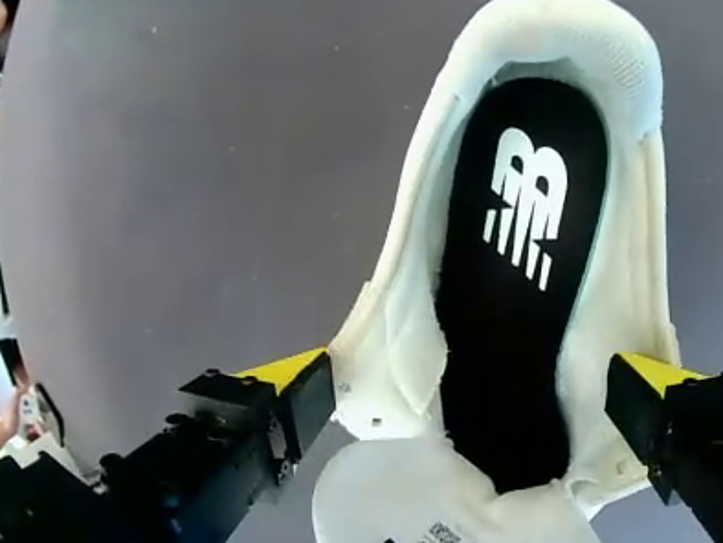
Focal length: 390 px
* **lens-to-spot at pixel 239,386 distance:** 8.5 centimeters
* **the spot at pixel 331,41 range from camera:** 17.8 centimeters
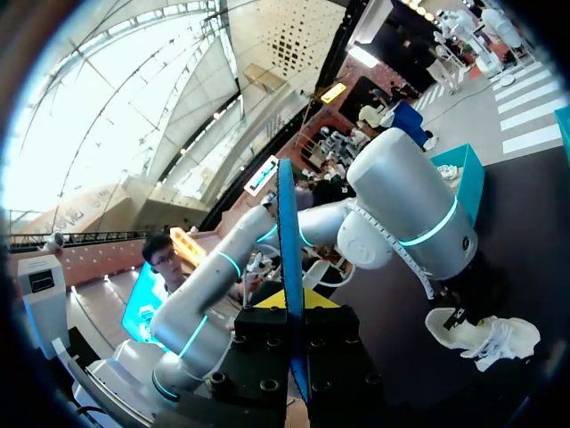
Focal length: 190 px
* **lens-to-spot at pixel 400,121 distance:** 241.7 centimeters
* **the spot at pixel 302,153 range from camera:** 756.8 centimeters
